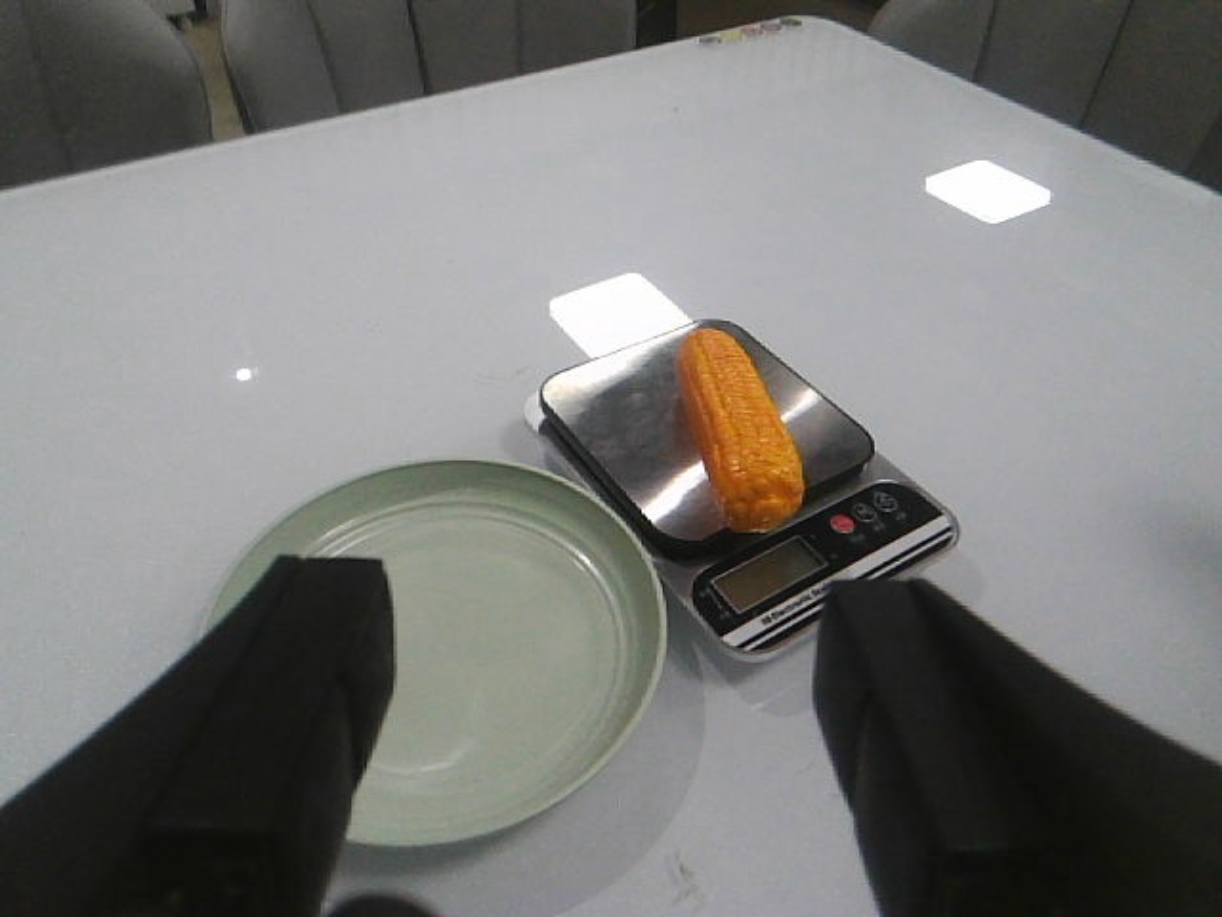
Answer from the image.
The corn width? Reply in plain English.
The corn: about 4.0 cm.
